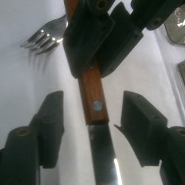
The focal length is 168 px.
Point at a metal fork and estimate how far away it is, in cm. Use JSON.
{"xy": [46, 35], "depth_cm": 16.6}
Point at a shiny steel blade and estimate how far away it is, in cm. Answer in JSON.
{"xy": [103, 158], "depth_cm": 8.7}
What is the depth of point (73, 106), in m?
0.154
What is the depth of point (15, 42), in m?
0.152
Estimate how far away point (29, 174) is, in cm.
4.9
